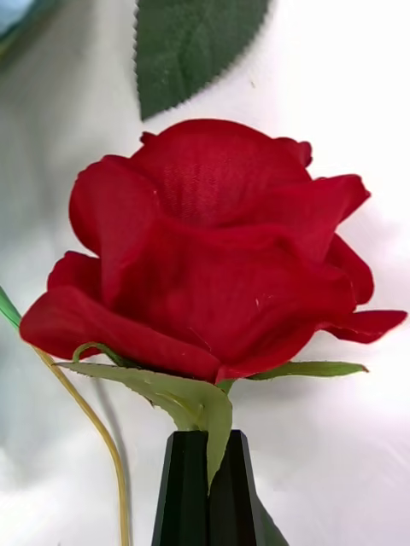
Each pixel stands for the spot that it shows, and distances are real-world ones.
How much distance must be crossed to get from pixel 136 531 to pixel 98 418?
5.0 centimetres

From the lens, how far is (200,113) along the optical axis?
4.93 inches

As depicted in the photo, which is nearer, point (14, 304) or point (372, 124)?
point (372, 124)

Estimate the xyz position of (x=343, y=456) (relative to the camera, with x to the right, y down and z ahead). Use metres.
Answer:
(0.053, 0.067, 0.122)

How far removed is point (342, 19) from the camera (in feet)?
0.377

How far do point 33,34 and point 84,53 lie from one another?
2.4cm

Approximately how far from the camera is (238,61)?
122 mm

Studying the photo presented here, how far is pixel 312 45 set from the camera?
0.117 m

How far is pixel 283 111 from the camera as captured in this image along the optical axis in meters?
0.120

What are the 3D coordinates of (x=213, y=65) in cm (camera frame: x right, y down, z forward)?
(0.5, -7.7, 12.2)

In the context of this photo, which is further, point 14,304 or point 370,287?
point 14,304

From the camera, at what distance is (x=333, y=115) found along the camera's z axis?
0.117 meters

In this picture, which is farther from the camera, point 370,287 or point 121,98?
point 121,98

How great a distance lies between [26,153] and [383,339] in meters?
0.157

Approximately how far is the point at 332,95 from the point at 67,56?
10.4 cm

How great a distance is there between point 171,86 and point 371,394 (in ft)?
0.443

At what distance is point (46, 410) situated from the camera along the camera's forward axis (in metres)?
0.142

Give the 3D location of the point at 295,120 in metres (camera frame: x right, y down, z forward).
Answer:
(0.034, -0.055, 0.119)

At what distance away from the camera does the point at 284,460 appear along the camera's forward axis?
0.126 meters

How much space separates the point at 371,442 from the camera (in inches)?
4.73

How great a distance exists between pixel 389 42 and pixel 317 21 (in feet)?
0.083
